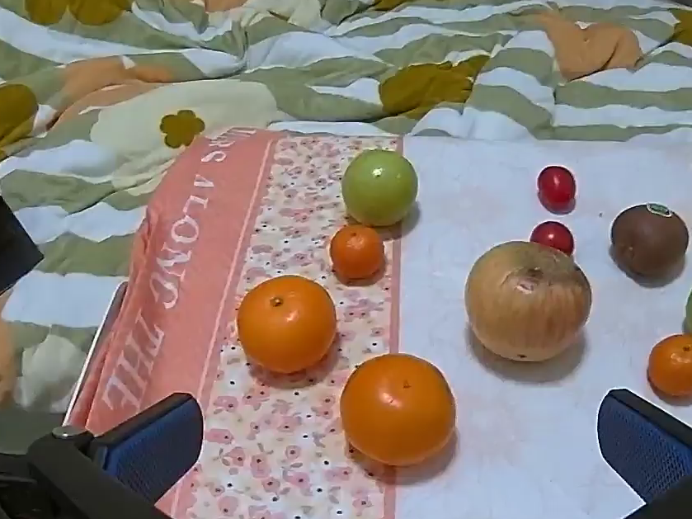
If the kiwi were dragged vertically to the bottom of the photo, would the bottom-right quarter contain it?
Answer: Yes
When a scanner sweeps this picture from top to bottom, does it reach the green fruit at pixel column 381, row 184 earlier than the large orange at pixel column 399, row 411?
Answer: Yes
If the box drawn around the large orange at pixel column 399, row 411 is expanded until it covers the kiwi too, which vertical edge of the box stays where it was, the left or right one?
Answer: Left
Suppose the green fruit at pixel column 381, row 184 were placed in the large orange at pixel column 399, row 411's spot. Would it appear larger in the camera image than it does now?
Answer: Yes
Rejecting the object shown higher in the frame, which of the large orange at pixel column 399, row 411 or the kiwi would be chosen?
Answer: The large orange
